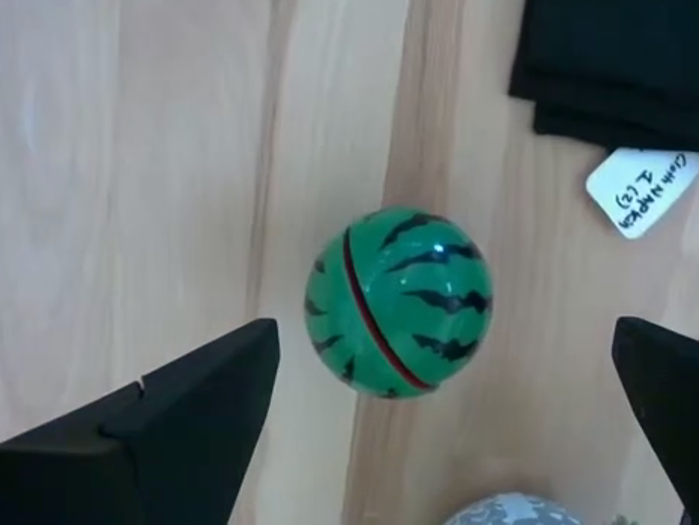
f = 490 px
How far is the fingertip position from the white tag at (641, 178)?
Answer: 139 millimetres
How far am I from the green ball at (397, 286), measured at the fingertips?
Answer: 31 millimetres
